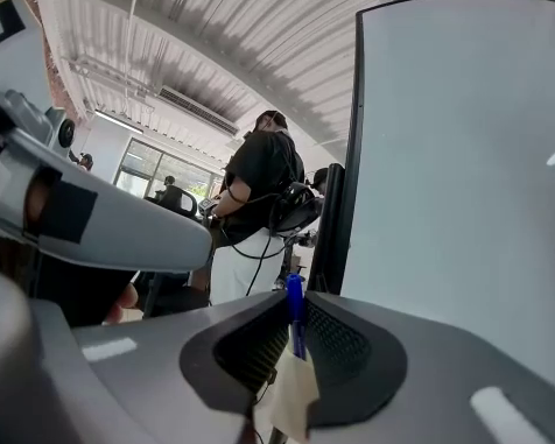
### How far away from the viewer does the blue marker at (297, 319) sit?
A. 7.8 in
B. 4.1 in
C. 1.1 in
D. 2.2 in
B

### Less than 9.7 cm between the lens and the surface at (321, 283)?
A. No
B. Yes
A

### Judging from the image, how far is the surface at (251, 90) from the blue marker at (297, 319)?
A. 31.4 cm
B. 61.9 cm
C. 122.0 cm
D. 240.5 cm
D

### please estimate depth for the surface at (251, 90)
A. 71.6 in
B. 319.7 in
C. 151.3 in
A

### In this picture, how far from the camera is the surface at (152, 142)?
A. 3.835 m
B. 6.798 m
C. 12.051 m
A

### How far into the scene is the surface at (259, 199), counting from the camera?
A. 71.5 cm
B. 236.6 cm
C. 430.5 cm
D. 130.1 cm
A

